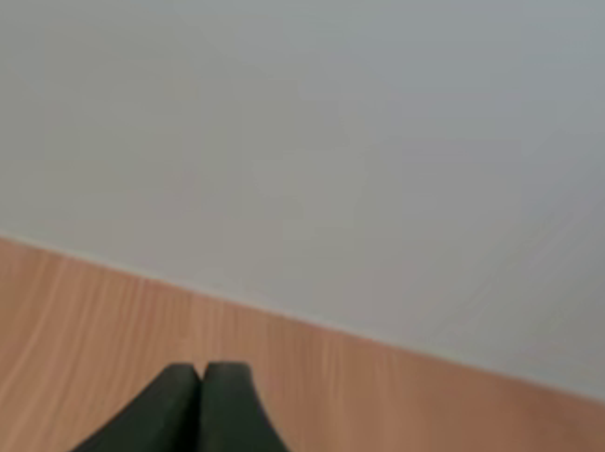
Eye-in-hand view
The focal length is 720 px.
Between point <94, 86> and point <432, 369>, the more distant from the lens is point <432, 369>.
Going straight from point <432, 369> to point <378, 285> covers 67 mm.
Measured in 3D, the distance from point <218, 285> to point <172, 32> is 161 mm.
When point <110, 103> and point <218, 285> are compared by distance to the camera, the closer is point <110, 103>.
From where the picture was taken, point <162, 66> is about 384 mm away.
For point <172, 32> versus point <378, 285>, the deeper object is point <378, 285>.
